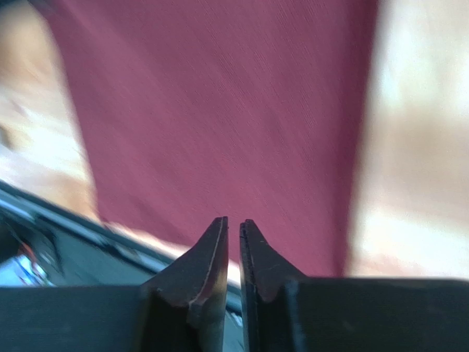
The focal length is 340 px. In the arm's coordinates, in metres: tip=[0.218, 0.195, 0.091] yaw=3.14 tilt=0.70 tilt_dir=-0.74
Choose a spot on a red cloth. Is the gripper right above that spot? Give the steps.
Red cloth: pixel (218, 84)
Going straight down, the gripper lands at: (300, 168)
Offset right in the image ~ -0.058 m
Offset up in the image ~ 0.047 m
Image right, in the arm's axes = (cos(yaw), sin(yaw)) = (cos(3.14), sin(3.14)) = (-1.000, 0.002)
Image up, in the arm's axes = (-sin(yaw), cos(yaw)) = (-0.002, -1.000)
Move = offset right * image right + offset up * image up = -0.058 * (-1.000, 0.002) + 0.047 * (-0.002, -1.000) = (0.058, -0.047) m
Target = tip + move = (0.218, 0.195) + (0.058, -0.047) = (0.276, 0.148) m
Distance to move = sqrt(0.058**2 + (-0.047)**2) = 0.075 m
Lined up (within 0.02 m)? 0.075 >= 0.02, so no
